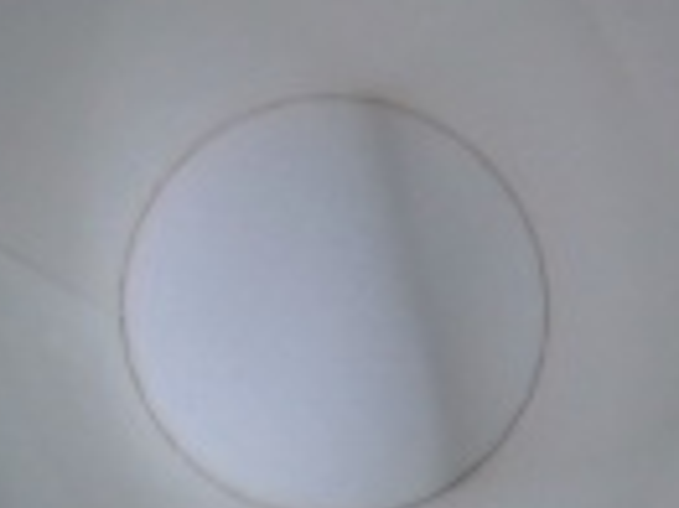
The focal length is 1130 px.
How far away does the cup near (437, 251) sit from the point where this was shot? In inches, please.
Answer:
Roughly 5.5 in from the viewpoint.
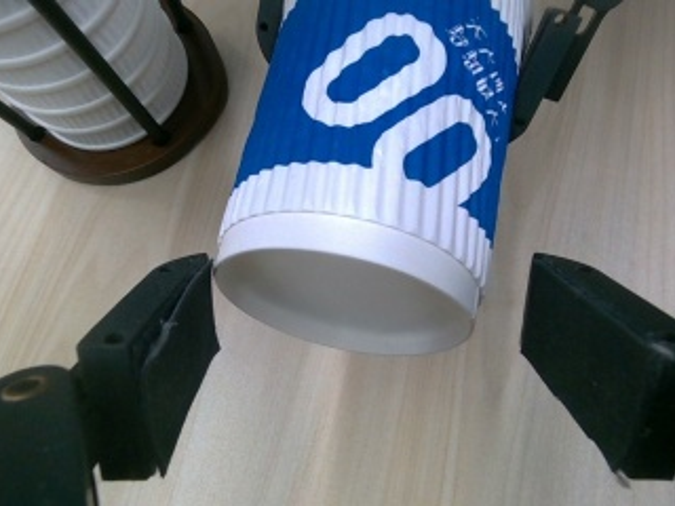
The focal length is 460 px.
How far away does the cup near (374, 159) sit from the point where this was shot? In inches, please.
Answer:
Roughly 2.9 in from the viewpoint.
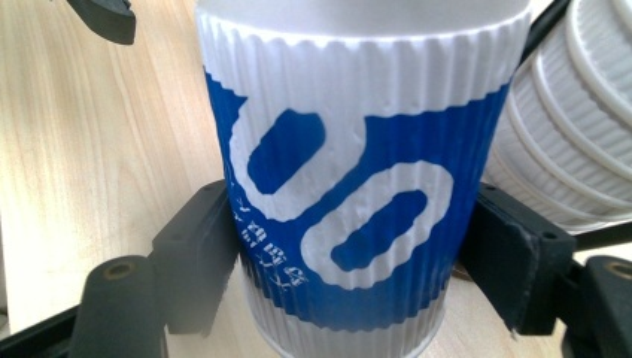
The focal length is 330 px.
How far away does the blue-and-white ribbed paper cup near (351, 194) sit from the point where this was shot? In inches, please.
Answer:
Roughly 2.2 in from the viewpoint.
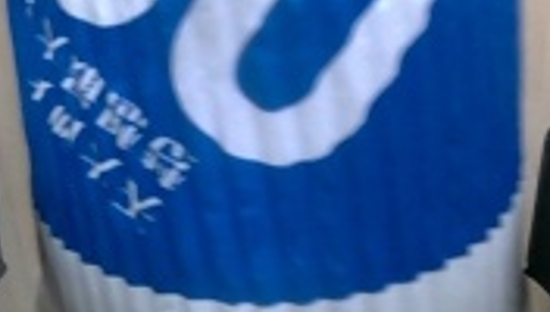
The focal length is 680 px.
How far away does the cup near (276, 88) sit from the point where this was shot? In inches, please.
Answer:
Roughly 2.3 in from the viewpoint.
